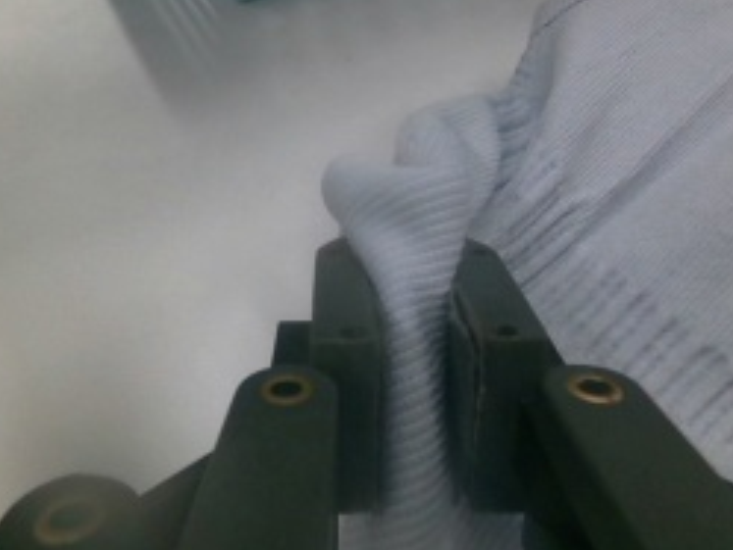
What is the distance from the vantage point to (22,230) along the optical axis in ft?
0.568

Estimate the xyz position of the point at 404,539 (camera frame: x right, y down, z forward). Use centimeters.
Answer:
(0.5, 3.3, 8.2)

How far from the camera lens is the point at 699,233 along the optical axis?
12.7 cm

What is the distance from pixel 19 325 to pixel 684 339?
14.8cm

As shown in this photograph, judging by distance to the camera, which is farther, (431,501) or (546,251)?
(546,251)

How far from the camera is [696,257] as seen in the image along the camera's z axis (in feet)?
0.409

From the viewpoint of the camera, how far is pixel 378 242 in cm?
9.7

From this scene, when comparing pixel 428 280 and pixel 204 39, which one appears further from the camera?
pixel 204 39

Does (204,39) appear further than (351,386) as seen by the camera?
Yes

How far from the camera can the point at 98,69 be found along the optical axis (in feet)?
0.681

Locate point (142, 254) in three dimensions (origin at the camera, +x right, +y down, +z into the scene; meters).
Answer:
(-0.058, -0.005, 0.164)

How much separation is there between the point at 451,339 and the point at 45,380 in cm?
10.6

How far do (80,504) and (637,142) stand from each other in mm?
133

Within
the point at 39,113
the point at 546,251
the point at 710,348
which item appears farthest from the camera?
the point at 39,113

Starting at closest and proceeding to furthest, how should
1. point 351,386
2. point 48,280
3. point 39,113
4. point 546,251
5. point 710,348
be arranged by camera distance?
point 351,386
point 710,348
point 546,251
point 48,280
point 39,113

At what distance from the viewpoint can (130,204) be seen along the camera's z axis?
17.4cm

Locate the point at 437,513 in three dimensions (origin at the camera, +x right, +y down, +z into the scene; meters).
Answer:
(0.009, 0.031, 0.084)

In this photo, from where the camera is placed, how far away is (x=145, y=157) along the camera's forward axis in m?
0.183

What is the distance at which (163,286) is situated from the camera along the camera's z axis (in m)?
0.158

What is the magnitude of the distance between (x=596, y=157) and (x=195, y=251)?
0.099 meters

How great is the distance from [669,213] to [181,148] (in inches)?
5.06

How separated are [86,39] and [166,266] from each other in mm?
109

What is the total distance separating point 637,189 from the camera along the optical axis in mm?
138
